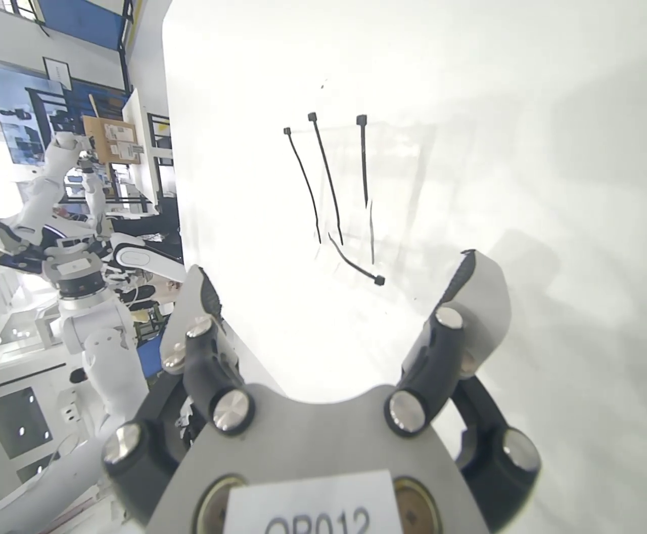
* **the point at (315, 87) vs the point at (76, 476) farther:** the point at (76, 476)
* **range to the point at (141, 186):** 159.4cm
* **lens-to-point at (124, 244) distance:** 141.6cm
* **camera-to-point at (359, 97) distance:** 16.9cm
* **est. distance the point at (542, 86) to the point at (315, 87):** 16.0cm
* **the point at (124, 244) to the point at (543, 121) dist:** 191.1cm
* **the point at (542, 86) distance to camera:** 10.3cm
